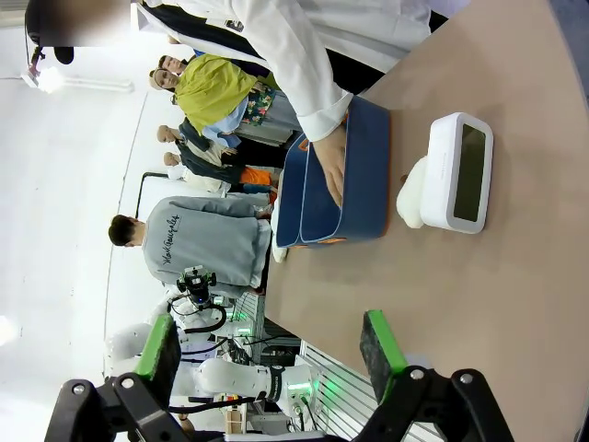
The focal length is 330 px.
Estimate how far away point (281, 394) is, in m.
1.051
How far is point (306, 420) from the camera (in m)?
1.012
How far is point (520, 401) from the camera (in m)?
0.257
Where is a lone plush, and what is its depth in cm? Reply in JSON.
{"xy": [414, 197], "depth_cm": 40.2}
